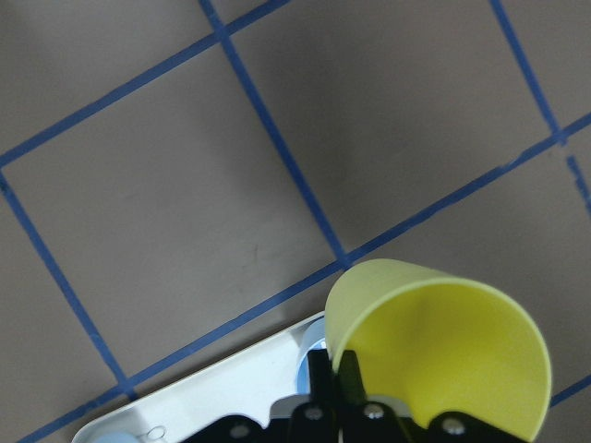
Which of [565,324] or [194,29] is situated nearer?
[194,29]

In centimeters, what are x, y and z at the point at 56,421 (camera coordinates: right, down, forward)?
(-23.4, 19.2, 41.3)

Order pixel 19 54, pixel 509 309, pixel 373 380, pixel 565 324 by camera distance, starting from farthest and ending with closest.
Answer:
1. pixel 565 324
2. pixel 19 54
3. pixel 373 380
4. pixel 509 309

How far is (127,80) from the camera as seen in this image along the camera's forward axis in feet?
1.282

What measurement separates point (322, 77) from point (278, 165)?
92 millimetres

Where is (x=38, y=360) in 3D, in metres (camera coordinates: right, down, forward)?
(-0.248, 0.131, 0.407)

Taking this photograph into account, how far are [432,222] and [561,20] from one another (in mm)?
230

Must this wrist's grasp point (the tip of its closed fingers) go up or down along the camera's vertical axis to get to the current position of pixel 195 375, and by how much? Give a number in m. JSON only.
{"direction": "down", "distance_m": 0.088}

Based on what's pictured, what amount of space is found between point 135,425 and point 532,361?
0.387 metres

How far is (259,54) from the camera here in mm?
395

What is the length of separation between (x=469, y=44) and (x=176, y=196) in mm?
312

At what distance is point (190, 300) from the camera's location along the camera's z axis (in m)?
0.411

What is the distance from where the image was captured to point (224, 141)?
15.77 inches

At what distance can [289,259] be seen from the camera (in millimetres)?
413

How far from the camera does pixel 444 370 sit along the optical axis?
19.2 centimetres

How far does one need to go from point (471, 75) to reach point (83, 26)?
36.1 cm

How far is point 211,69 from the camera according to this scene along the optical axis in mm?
394

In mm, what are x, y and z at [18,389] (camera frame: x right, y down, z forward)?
(-267, 159, 408)

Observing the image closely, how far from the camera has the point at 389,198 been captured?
1.361ft

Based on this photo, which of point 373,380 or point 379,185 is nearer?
point 373,380

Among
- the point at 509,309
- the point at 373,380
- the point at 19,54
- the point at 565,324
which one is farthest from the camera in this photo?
the point at 565,324

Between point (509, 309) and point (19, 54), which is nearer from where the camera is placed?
point (509, 309)

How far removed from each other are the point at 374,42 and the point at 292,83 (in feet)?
0.282

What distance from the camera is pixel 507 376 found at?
16.3 cm

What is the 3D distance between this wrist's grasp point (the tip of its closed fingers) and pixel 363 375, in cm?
5.4

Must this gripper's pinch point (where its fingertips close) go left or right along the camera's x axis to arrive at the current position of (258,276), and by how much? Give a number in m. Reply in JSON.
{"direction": "left", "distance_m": 0.051}

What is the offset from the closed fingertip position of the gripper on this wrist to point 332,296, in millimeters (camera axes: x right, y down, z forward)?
(4, -22, 48)
